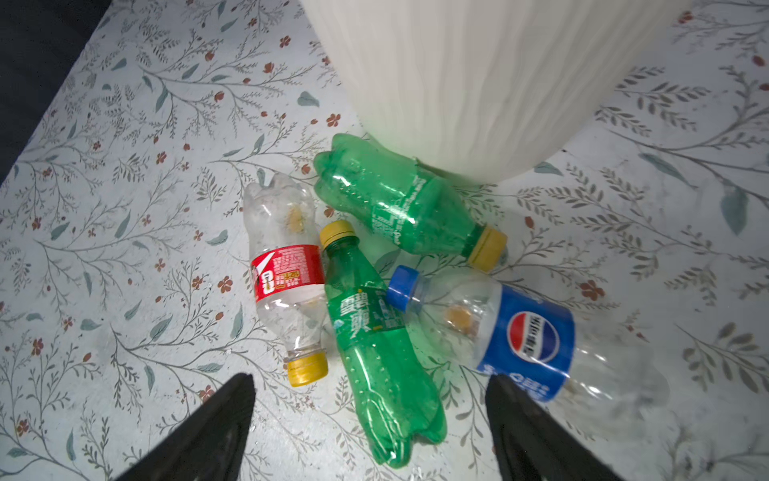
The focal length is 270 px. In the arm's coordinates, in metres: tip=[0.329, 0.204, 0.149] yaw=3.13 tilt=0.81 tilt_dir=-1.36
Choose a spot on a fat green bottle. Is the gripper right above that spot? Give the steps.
Fat green bottle: at (399, 203)
Where the gripper would land: (396, 362)
Gap right in the picture ≈ 0.007 m
Gap up in the picture ≈ 0.097 m
Picture right, in the arm's axes = (cos(yaw), sin(yaw)) = (cos(3.13), sin(3.13)) = (-1.000, 0.012)
Picture up, in the arm's axes = (-sin(yaw), cos(yaw)) = (-0.012, -1.000)
Move = gap right * picture right + gap up * picture up = 0.007 * (-1.000, 0.012) + 0.097 * (-0.012, -1.000) = (-0.008, -0.097) m
Goal = tip + move = (0.329, 0.204) + (-0.008, -0.097) = (0.321, 0.107) m
Length of the move = sqrt((-0.008)^2 + (-0.097)^2) = 0.097 m
Lined up (within 0.02 m)? 0.097 >= 0.02, so no
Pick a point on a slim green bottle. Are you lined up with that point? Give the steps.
Slim green bottle: at (375, 341)
Where the gripper would land: (396, 362)
Gap right in the picture ≈ -0.012 m
Gap up in the picture ≈ 0.012 m
Picture right, in the arm's axes = (cos(yaw), sin(yaw)) = (cos(3.13), sin(3.13)) = (-1.000, 0.012)
Picture up, in the arm's axes = (-sin(yaw), cos(yaw)) = (-0.012, -1.000)
Move = gap right * picture right + gap up * picture up = -0.012 * (-1.000, 0.012) + 0.012 * (-0.012, -1.000) = (0.012, -0.012) m
Goal = tip + move = (0.329, 0.204) + (0.012, -0.012) = (0.341, 0.192) m
Length of the move = sqrt(0.012^2 + (-0.012)^2) = 0.017 m
Lined up (within 0.02 m)? 0.017 < 0.02, so yes
